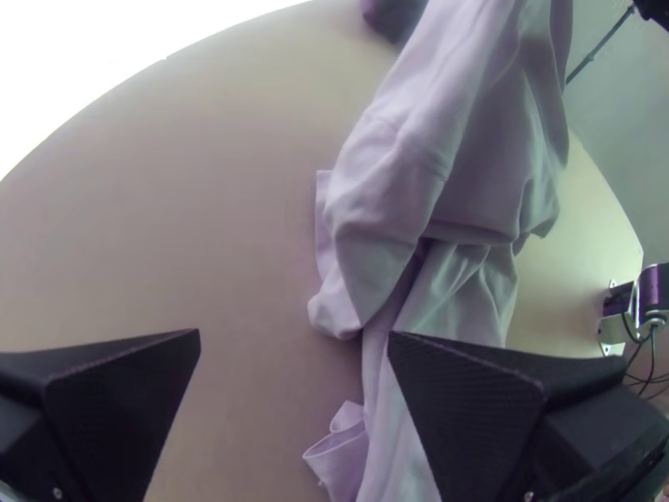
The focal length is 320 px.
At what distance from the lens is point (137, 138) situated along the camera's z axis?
0.267 m

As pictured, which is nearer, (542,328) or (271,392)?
(271,392)

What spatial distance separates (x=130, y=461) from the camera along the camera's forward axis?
54 millimetres

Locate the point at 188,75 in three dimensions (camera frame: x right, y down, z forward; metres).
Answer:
(-0.162, -0.206, 0.303)

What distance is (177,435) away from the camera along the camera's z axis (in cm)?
20.1

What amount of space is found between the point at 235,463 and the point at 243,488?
0.025 metres

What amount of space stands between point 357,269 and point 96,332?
0.725ft

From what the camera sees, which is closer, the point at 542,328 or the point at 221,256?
the point at 221,256

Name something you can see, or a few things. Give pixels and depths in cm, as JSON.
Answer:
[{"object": "t-shirt", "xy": [465, 186], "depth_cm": 16.5}]

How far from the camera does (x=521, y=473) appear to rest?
0.142 feet

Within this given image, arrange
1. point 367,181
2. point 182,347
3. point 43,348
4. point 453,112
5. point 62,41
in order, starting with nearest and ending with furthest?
point 182,347, point 453,112, point 367,181, point 43,348, point 62,41

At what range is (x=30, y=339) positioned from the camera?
18.5cm

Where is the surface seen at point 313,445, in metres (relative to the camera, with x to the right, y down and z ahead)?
(-0.012, 0.157, 0.224)

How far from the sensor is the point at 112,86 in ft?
0.916

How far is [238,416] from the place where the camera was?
21.8cm

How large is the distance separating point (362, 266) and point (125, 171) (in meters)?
0.245

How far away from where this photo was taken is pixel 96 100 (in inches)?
10.58

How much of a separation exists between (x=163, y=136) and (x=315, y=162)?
0.157 metres
